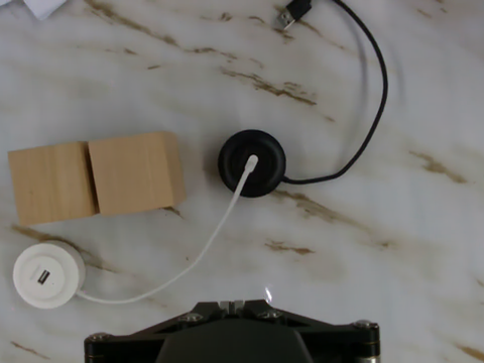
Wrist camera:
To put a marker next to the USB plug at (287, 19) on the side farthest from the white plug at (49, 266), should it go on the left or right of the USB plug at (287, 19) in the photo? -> Right
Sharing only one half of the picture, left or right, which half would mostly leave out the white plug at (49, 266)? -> Right
